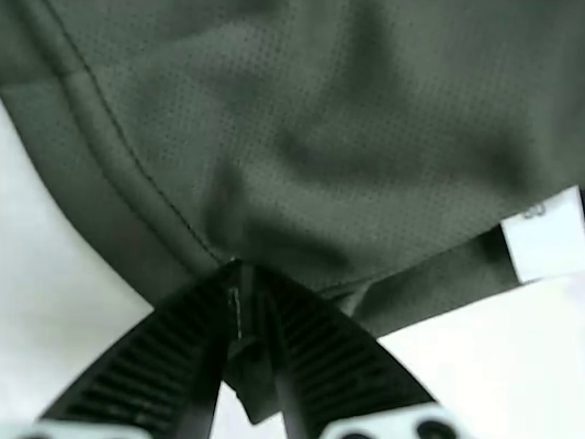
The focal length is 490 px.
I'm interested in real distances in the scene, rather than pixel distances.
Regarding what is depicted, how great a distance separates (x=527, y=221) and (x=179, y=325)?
78 millimetres

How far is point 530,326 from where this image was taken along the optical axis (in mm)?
127

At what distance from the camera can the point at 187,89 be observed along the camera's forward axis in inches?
4.03

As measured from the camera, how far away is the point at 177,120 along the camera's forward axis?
10.5 cm

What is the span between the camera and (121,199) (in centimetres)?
11.0

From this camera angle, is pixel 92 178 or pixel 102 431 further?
pixel 92 178

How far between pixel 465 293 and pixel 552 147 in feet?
0.123

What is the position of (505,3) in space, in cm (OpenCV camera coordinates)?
(4.1, -4.2, 9.6)

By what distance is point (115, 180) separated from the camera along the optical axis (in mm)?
108

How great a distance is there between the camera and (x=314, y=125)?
0.106 metres

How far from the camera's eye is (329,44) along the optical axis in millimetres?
99

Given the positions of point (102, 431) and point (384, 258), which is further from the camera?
point (384, 258)

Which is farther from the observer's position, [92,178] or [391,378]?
[92,178]

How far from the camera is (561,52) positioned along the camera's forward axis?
0.326ft

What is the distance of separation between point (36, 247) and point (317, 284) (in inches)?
2.68

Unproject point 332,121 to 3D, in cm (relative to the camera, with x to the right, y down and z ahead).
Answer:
(0.8, -2.1, 10.6)

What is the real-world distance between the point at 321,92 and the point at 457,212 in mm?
39
